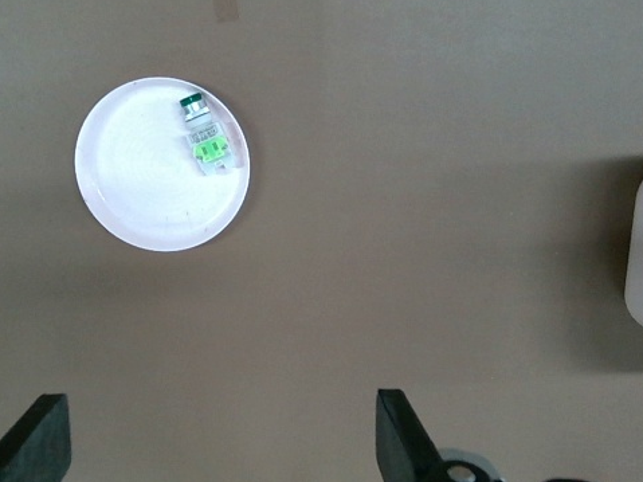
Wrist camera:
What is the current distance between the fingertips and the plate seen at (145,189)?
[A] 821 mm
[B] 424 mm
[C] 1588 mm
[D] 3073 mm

[B] 424 mm

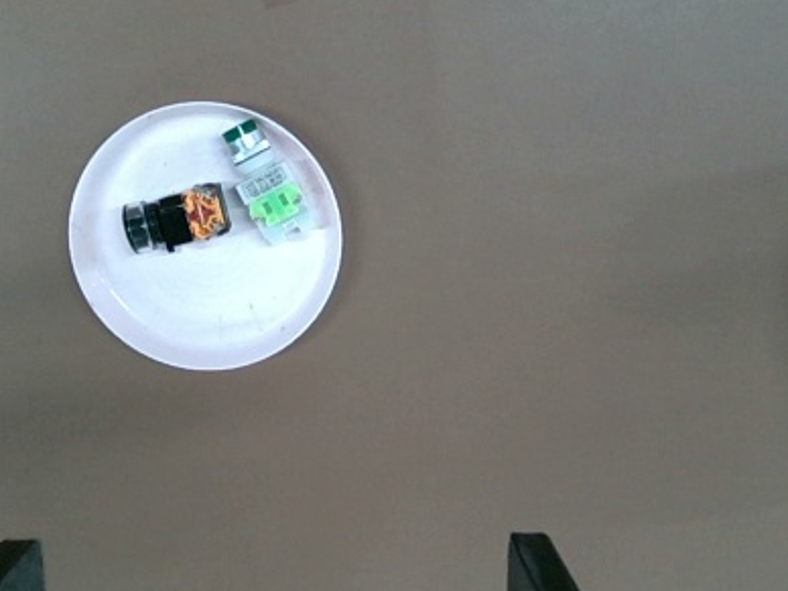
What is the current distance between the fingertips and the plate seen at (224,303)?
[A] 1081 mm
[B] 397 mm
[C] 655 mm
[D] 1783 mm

[B] 397 mm

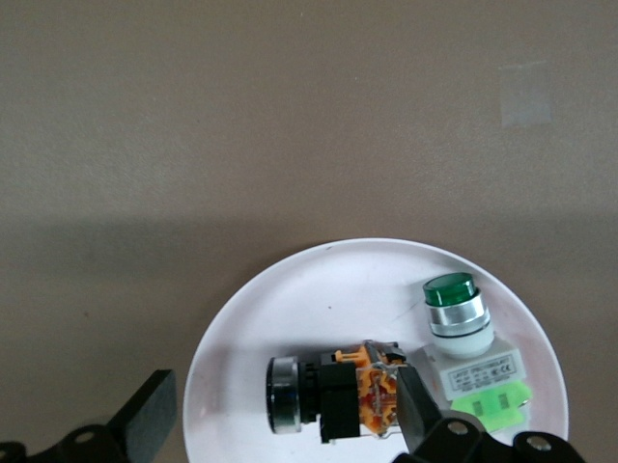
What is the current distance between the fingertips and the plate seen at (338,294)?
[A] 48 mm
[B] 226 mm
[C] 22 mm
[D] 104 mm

[A] 48 mm

